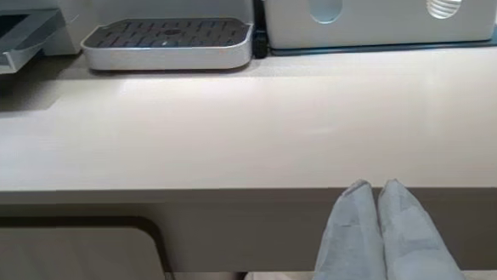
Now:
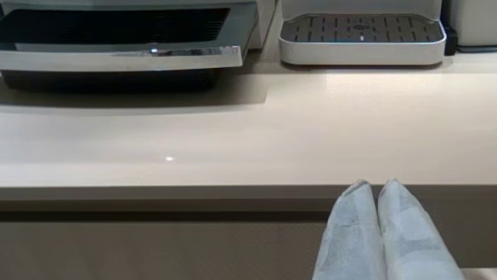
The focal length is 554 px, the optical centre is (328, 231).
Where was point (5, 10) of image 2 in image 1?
out of view
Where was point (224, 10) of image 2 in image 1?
[23, 17]
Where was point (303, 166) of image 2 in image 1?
[48, 172]
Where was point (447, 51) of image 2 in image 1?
[255, 54]
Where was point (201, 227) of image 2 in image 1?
out of view
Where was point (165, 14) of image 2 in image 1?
out of view
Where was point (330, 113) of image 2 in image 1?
[107, 118]
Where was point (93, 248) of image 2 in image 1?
out of view
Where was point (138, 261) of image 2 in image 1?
out of view
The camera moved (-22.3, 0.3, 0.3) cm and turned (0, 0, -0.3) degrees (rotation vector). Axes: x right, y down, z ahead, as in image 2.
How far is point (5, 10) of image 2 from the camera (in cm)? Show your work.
Same point in image 1: out of view, so can't triangulate
Estimated depth ≈ 63.2 cm
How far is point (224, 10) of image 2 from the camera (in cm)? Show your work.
Same point in image 1: (23, 17)
Lens distortion: small
Corrected for the turn = (23, 17) rotated by (0, 0, 0.3) degrees = (24, 15)
Parallax in x = 24 - 224 = -200 px
Pixels from centre = 24 - 328 = -304 px
Depth = (focal length * move right - pixels from centre * move ahead) / parallax = (554 * (-22.3) - (-304) * 0.3) / (-200) = (-12354.2 - (-91.2)) / (-200) = -12263 / (-200) = 61.3 cm
